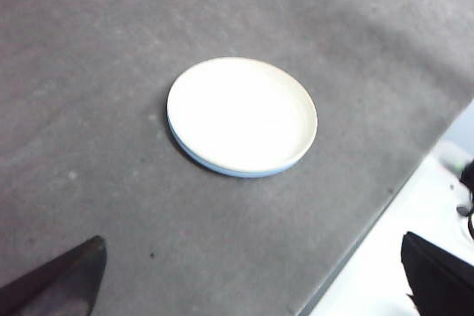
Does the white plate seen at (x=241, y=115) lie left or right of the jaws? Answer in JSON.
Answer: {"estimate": "left"}
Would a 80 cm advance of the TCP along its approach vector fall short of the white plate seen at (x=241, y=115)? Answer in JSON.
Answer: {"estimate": false}
